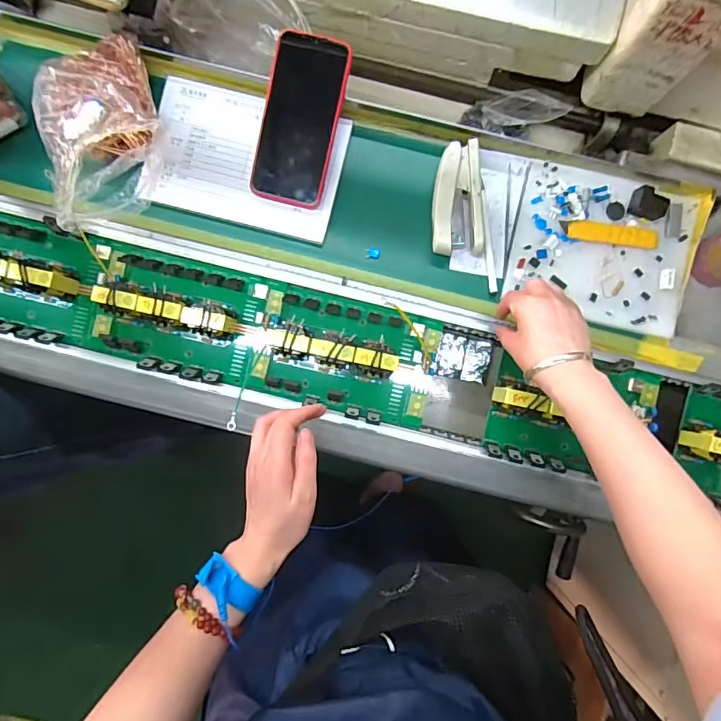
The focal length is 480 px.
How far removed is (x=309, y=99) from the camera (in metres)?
0.487

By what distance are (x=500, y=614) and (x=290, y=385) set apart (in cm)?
29.5

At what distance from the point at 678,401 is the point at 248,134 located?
0.561m

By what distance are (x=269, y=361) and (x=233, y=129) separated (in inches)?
10.09

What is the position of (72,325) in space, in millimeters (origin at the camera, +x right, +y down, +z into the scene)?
(-318, -39, 525)

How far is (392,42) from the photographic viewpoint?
1.810 feet

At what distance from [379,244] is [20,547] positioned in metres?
1.407

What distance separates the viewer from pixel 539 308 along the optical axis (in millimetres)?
417

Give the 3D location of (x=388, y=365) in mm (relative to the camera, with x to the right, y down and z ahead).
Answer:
(28, 5, 479)

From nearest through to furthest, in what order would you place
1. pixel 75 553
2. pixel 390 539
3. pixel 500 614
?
1. pixel 500 614
2. pixel 390 539
3. pixel 75 553

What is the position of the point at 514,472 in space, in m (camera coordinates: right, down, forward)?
(0.170, 0.124, 0.523)

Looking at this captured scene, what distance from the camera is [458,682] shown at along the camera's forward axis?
385mm

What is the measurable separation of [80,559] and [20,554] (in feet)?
0.569

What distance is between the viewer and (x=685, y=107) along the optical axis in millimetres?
543

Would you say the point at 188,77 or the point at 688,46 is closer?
the point at 688,46

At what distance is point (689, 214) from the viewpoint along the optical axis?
1.669 ft

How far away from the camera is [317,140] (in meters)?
0.494

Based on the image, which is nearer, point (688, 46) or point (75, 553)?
point (688, 46)

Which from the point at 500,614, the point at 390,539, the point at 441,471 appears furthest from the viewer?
the point at 390,539

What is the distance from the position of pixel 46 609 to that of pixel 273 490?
1.445 metres

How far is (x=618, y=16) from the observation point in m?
0.480

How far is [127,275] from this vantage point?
20.81 inches

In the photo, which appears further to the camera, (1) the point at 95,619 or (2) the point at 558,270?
(1) the point at 95,619
